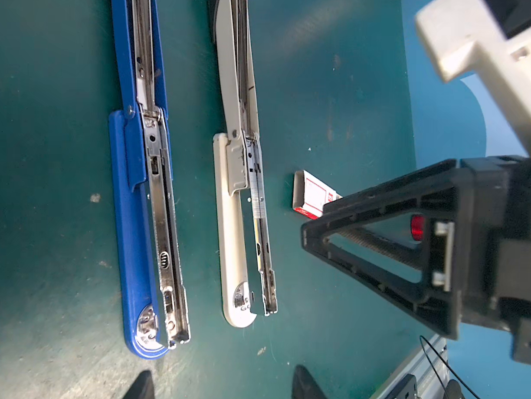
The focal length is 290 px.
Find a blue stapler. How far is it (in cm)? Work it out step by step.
Pixel: (155, 304)
Endpoints: (111, 143), (169, 138)
Span in pixels = sqrt((169 - 111)^2 + (143 - 138)^2) = 58 px
Real span: about 3.7 cm
Depth = focal length * real span / span in pixels = 290 * 3.7 / 58 = 18.5 cm
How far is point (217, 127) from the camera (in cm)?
24.9
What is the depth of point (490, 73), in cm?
11.3
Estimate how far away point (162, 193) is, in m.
0.175
